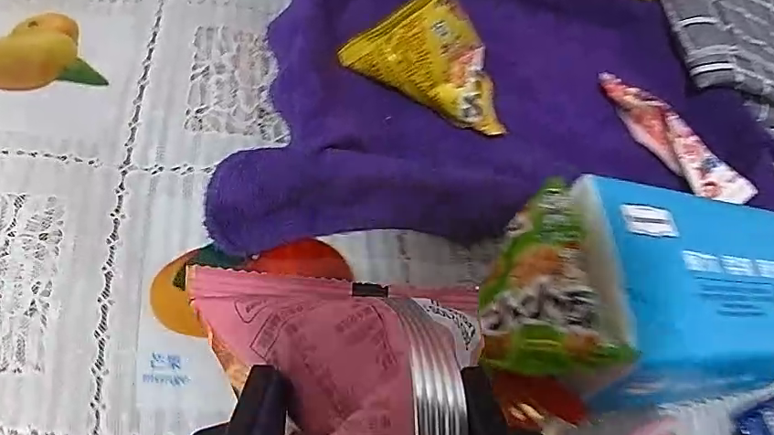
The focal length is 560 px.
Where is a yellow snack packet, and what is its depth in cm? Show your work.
Position in the image: (424, 51)
Endpoints: (390, 15), (462, 126)
Size in the image = √((462 − 390)² + (126 − 15)²) = 132 px
True size ≈ 6.7 cm
Distance = focal length × true size ÷ size in the image = 560 × 6.7 ÷ 132 = 28.4 cm
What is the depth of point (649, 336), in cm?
19.0
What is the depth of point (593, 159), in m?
0.31
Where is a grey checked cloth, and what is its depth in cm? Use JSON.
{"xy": [749, 6], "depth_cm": 41.9}
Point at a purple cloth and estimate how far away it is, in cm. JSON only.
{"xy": [368, 159], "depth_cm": 22.2}
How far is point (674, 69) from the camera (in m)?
0.38
